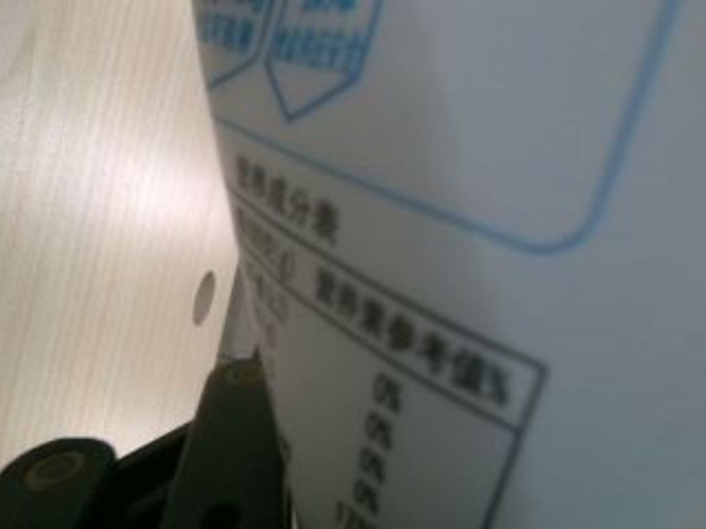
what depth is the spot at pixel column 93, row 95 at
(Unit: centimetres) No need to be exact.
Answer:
20 centimetres
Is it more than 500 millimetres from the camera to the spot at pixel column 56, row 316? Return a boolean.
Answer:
false
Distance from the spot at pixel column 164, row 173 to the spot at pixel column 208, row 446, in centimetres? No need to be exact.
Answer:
24 centimetres
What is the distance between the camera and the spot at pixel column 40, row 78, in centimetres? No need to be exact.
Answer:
17 centimetres
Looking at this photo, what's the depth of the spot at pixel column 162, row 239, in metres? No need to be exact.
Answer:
0.30 metres
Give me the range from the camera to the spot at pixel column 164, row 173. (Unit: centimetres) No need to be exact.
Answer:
28 centimetres
